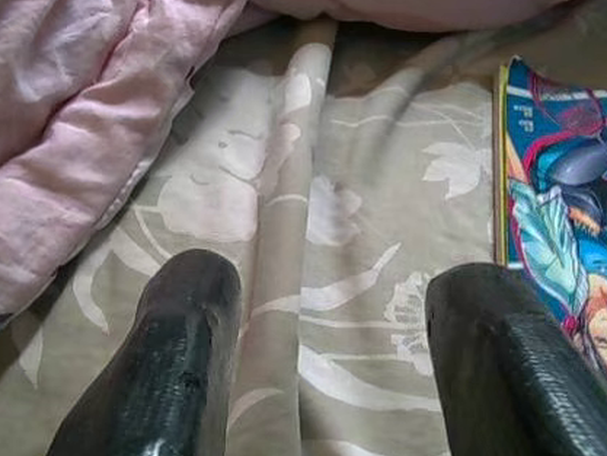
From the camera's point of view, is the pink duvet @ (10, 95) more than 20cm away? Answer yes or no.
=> yes
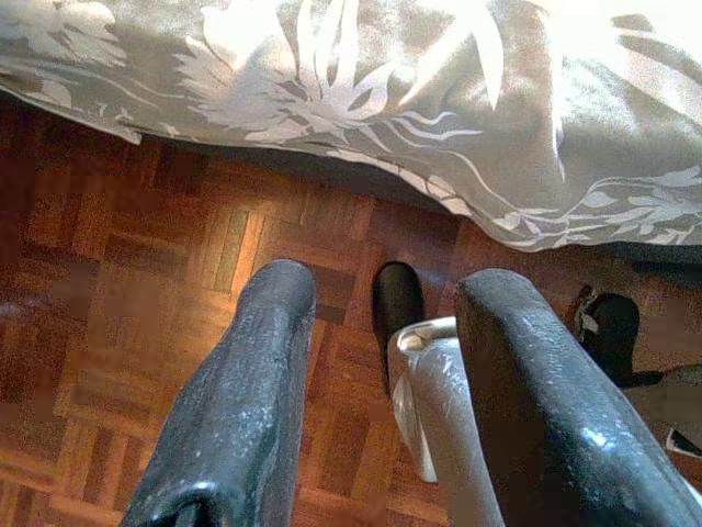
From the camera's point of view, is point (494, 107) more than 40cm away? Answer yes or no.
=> no
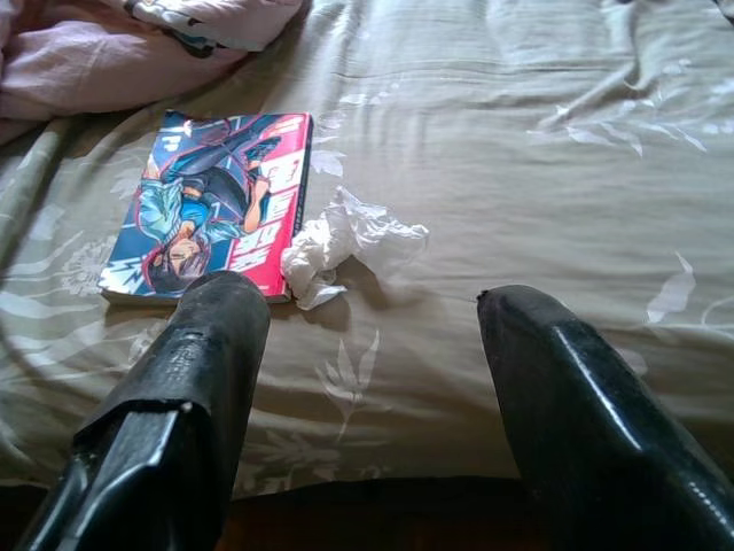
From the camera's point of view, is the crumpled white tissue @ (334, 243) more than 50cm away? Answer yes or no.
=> no
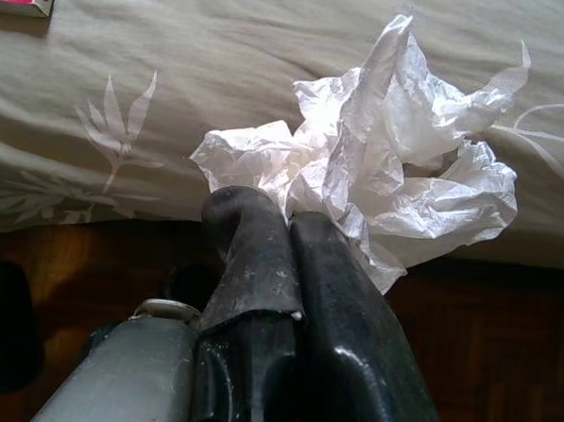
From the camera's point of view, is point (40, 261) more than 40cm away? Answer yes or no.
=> yes
